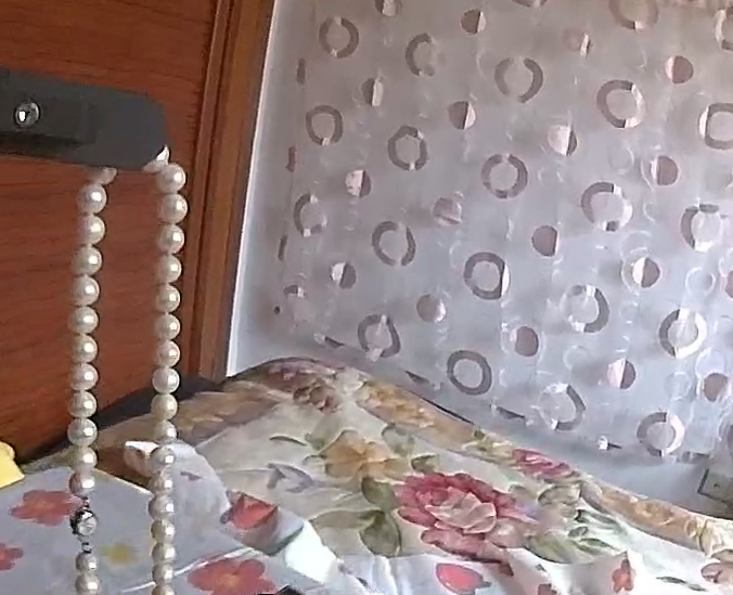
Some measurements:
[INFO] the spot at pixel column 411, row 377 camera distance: 219.7 cm
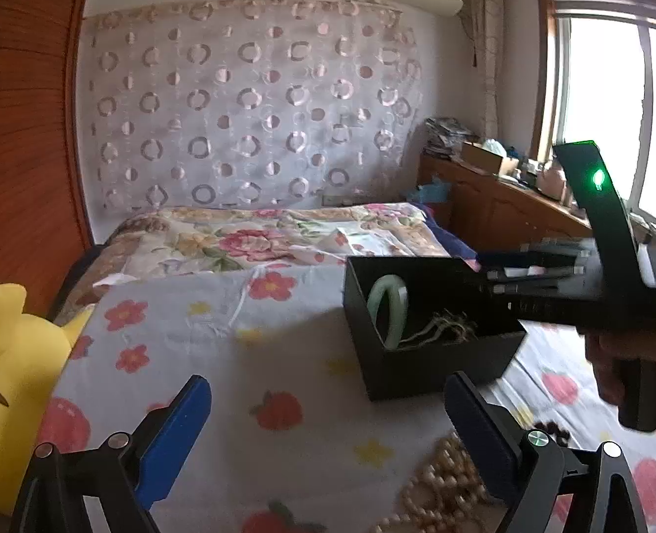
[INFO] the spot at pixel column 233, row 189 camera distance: 188.7 cm
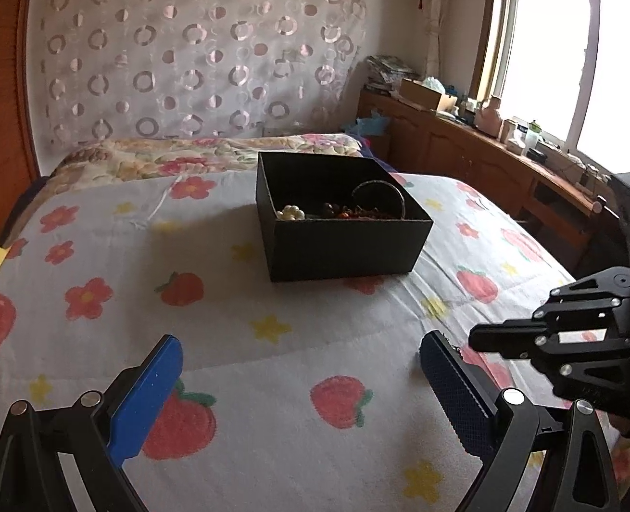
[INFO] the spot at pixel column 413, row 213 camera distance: 24.0 cm
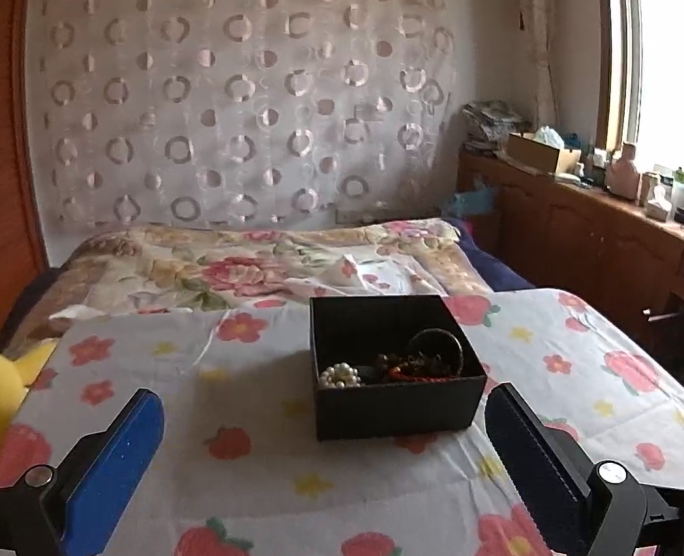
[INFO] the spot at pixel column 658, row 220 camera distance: 111.2 cm
